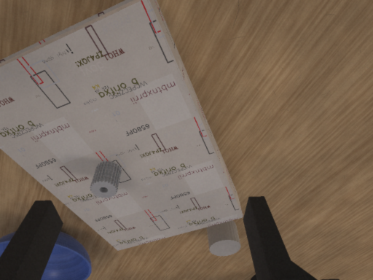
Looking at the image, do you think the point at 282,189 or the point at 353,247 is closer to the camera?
the point at 282,189

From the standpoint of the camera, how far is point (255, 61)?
206 millimetres

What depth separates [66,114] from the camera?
0.19 metres

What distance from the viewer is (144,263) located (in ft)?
1.33

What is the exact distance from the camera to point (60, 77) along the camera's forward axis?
169 mm

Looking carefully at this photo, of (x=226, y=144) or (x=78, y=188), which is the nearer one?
(x=78, y=188)

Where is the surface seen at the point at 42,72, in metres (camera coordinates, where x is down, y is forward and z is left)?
(-0.044, 0.167, 0.094)

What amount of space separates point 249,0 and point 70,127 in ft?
0.53

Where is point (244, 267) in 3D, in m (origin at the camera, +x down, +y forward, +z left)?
(0.216, 0.432, -0.098)

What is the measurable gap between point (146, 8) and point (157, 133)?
9.0 cm

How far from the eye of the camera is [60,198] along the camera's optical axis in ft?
0.81

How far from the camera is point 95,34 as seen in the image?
15.4 cm

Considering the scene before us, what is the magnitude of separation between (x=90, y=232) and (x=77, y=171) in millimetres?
158

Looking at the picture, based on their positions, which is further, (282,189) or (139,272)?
(139,272)

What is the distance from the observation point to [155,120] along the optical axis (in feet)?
0.64

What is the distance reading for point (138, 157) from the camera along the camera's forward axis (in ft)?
0.71

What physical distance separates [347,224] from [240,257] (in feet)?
0.55
